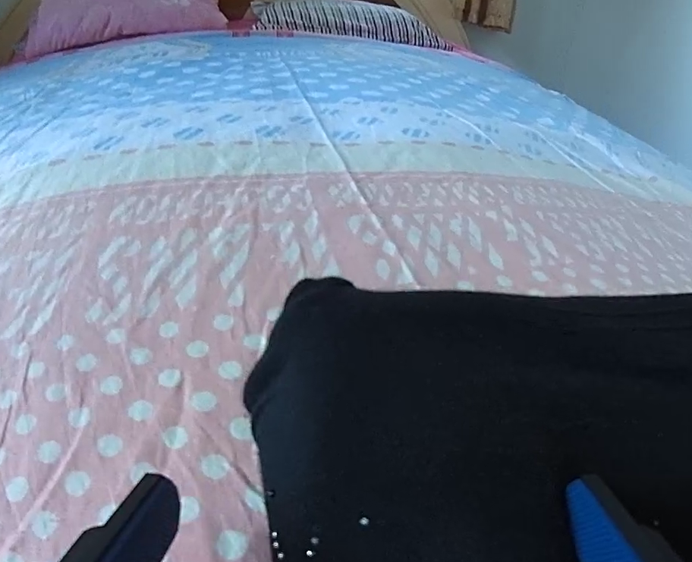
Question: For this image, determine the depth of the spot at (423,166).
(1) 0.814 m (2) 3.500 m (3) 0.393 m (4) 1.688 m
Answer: (3)

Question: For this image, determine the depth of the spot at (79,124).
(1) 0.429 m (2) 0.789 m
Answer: (1)

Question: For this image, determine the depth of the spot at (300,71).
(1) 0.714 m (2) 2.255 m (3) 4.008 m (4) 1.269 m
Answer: (1)

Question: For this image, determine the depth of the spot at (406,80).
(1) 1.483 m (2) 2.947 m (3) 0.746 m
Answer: (3)

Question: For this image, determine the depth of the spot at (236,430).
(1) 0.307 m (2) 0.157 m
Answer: (2)

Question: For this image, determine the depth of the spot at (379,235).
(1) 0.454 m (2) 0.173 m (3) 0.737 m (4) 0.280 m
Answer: (4)

